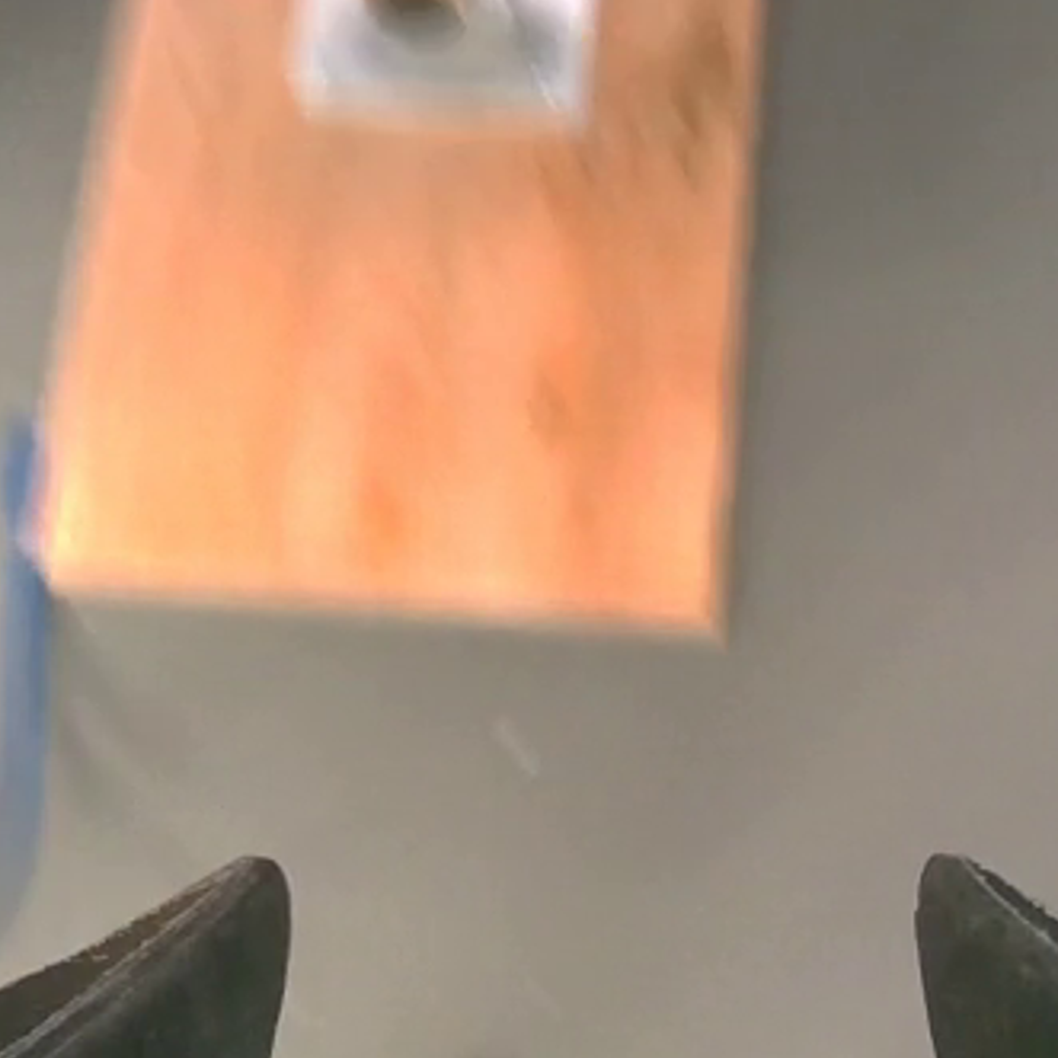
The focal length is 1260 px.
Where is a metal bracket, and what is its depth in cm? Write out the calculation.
Pixel: (417, 27)
Opposite edges: (295, 30), (592, 30)
Size in pixels = 592 − 295 = 297 px
Actual size ≈ 10.4 cm
Distance from the camera = focal length × actual size / size in pixels = 1260 × 10.4 / 297 = 44.1 cm
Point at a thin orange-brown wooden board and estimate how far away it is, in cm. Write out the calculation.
Pixel: (381, 369)
Opposite edges: (81, 252), (738, 293)
Size in pixels = √((738 − 81)² + (293 − 252)²) = 658 px
Actual size ≈ 22.5 cm
Distance from the camera = focal length × actual size / size in pixels = 1260 × 22.5 / 658 = 43.1 cm
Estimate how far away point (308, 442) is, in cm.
41.1
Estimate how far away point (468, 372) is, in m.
0.414
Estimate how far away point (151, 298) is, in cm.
42.1
